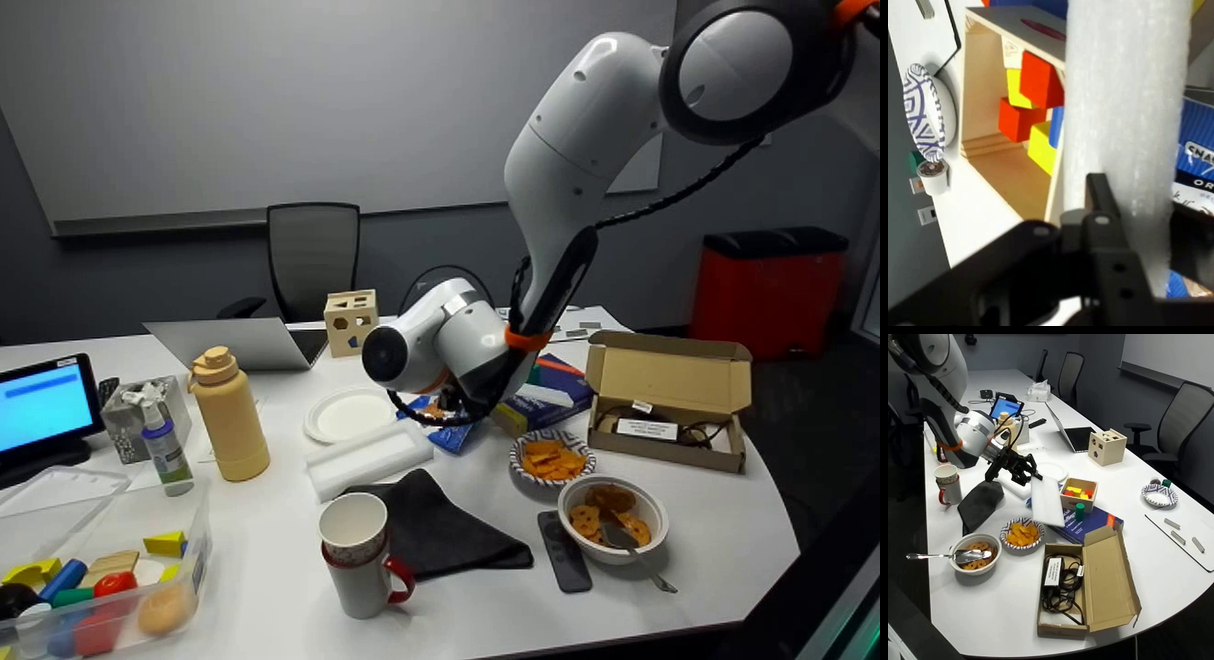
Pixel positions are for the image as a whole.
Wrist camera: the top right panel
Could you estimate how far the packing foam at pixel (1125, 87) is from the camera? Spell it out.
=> Fourteen centimetres
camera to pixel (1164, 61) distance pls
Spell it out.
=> Thirteen centimetres
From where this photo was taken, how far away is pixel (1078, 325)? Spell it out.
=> Nine centimetres
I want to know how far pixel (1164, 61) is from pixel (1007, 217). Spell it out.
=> Forty-seven centimetres
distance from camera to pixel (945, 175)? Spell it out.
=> Seventy-one centimetres
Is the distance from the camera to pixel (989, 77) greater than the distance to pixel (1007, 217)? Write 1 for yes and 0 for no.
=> 0
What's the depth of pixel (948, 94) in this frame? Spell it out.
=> Sixty-one centimetres
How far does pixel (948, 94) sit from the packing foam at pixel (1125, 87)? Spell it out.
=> Fifty centimetres
